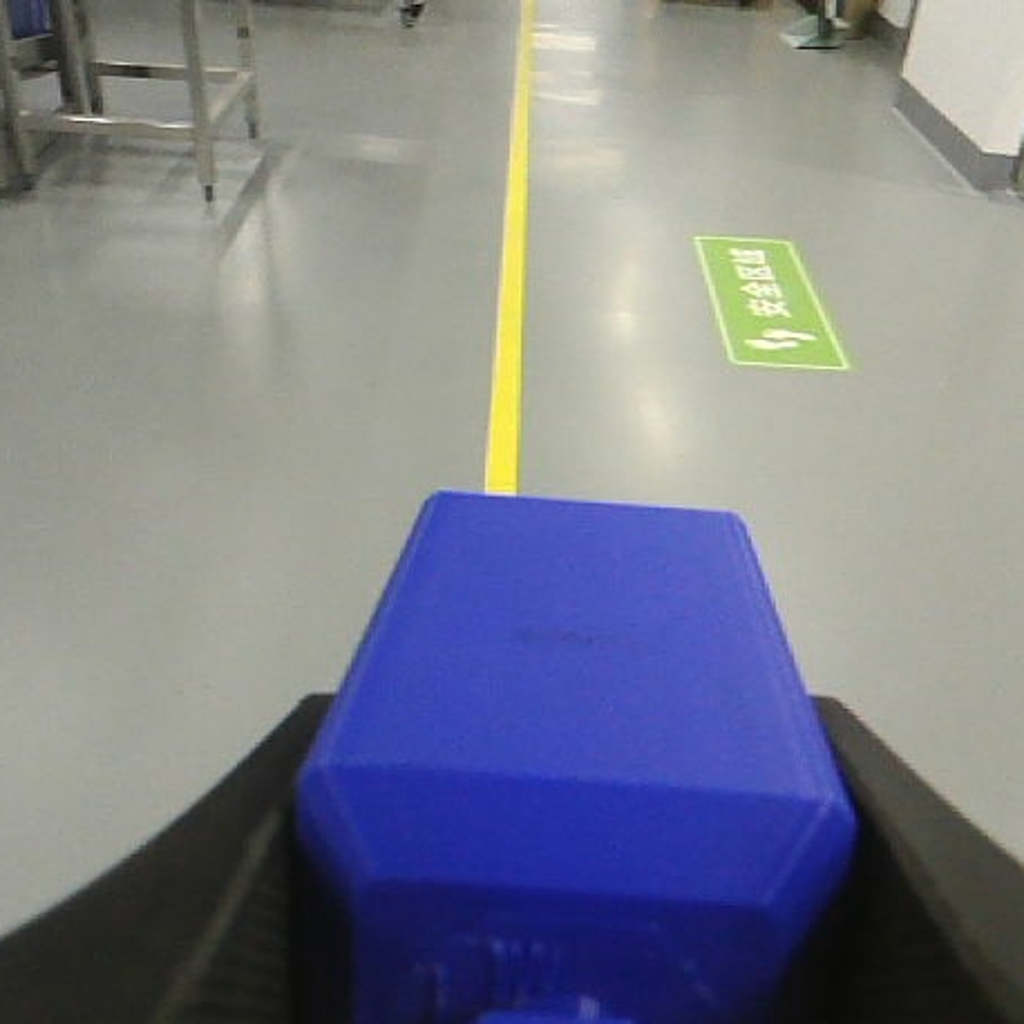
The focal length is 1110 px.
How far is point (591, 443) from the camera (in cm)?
208.9
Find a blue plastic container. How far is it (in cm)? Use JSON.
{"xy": [573, 794], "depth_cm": 8.9}
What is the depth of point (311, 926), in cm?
9.1
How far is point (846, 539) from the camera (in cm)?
189.1
